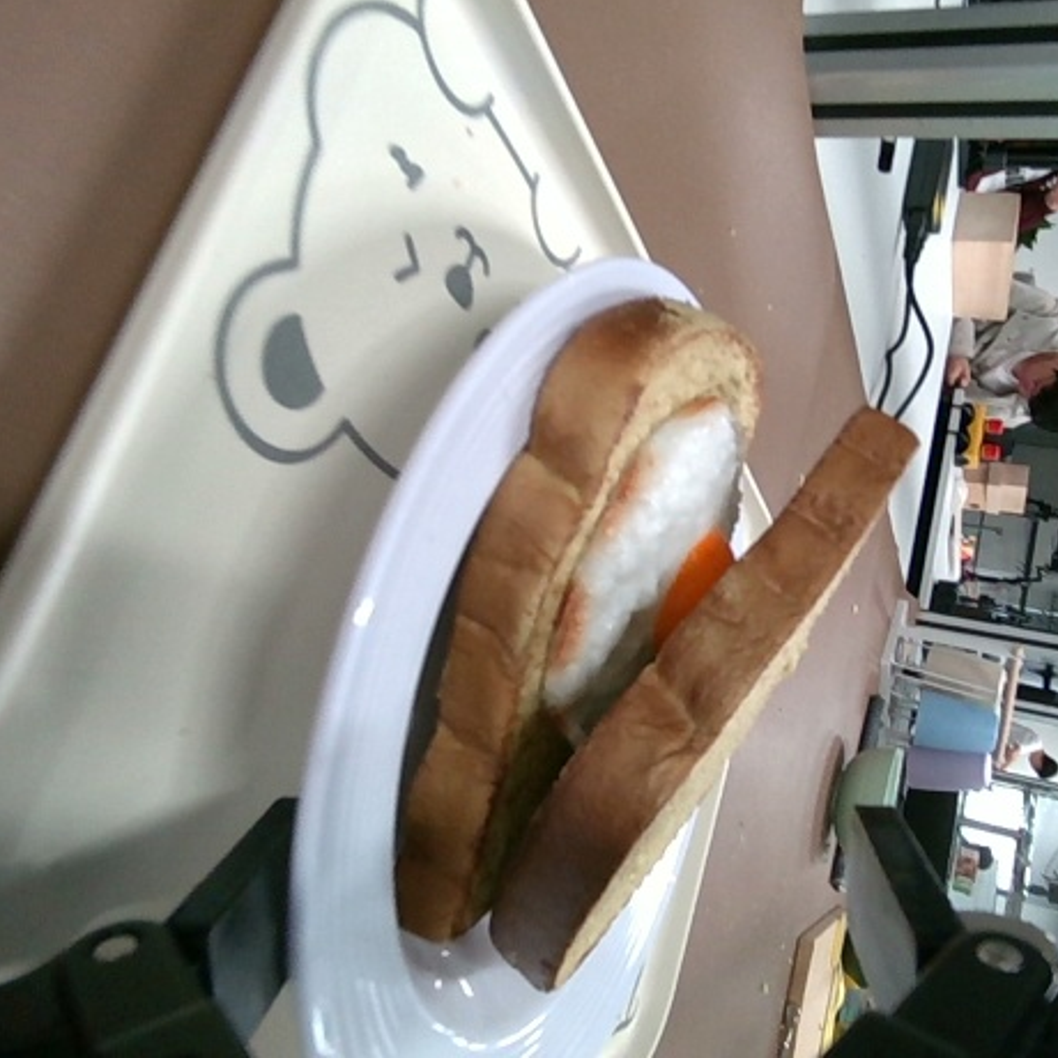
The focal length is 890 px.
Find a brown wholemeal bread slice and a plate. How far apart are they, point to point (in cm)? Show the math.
Brown wholemeal bread slice: at (626, 792), depth ~ 16.7 cm
Plate: at (380, 990), depth ~ 15.4 cm
Offset across the image ~ 5.2 cm
Depth offset = 16.7 - 15.4 = 1.3 cm
Straight-line distance = sqrt(offset across the image**2 + depth offset**2) = sqrt(5.2**2 + 1.3**2) = 5.4 cm
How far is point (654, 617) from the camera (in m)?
0.194
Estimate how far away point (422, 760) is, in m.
0.176
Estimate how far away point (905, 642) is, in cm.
124.0
